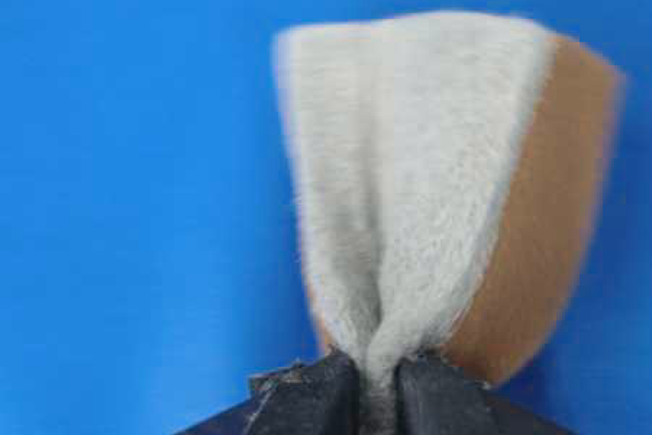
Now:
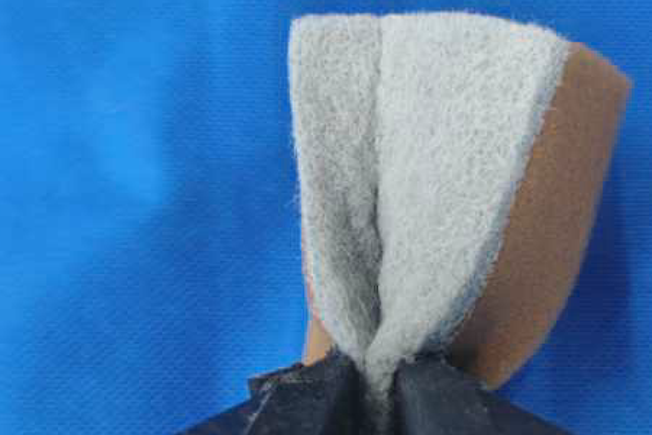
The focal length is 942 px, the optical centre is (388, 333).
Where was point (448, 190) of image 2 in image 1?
moved
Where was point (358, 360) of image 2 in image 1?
moved
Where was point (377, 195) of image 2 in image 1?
moved
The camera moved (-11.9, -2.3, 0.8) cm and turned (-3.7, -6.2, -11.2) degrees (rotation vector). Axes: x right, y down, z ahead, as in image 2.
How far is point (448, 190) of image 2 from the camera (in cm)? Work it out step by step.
Same point in image 1: it moved, so can't triangulate
Depth ≈ 15.5 cm
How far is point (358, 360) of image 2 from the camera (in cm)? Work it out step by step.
Same point in image 1: it moved, so can't triangulate
Depth ≈ 15.4 cm
